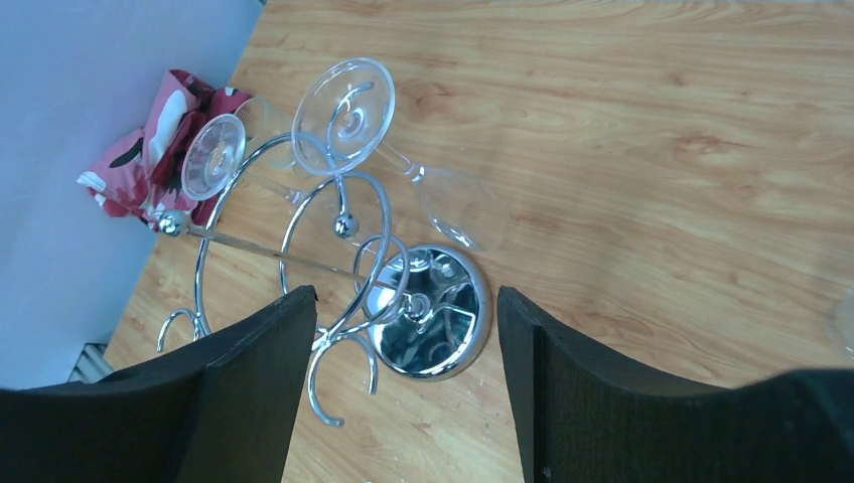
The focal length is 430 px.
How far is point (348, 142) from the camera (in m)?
0.234
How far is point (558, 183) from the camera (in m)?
0.440
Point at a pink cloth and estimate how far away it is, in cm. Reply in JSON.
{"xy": [132, 180], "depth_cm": 67.8}
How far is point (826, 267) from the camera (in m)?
0.325
